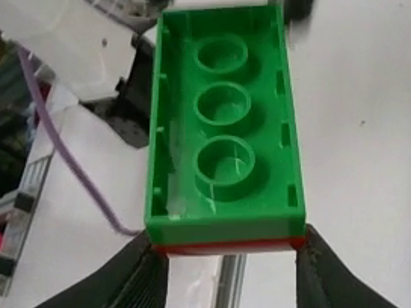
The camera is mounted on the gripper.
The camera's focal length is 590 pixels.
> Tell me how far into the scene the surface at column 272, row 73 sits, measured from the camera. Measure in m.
Approx. 0.144 m.
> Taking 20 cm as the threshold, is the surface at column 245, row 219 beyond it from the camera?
No.
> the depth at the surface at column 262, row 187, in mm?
Approx. 126 mm.
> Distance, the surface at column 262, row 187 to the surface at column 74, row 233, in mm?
Approx. 741 mm.
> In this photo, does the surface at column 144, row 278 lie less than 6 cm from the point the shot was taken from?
No.
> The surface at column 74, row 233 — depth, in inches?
Approx. 32.8 in.
